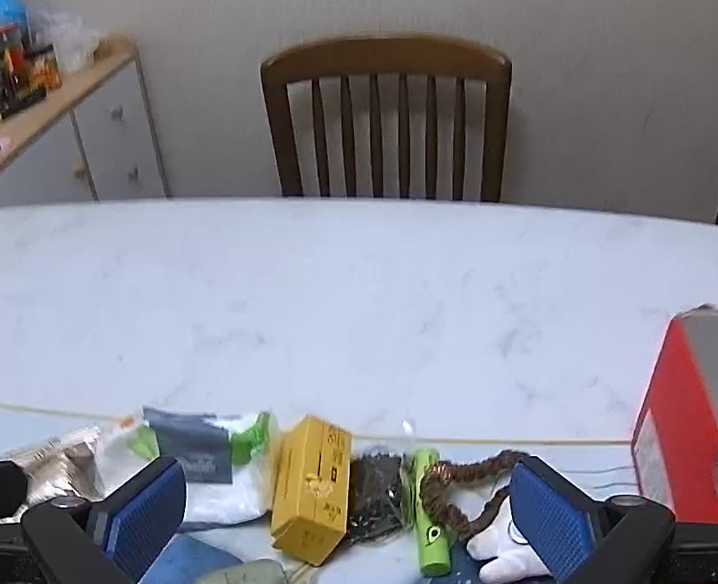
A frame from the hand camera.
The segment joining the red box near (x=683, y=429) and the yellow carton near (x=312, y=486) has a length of 199 millimeters.
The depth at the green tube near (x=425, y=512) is 327 millimeters.
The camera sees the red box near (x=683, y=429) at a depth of 286 millimeters.
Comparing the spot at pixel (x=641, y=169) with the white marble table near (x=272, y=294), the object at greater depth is the spot at pixel (x=641, y=169).
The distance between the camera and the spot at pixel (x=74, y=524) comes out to 80 millimeters.
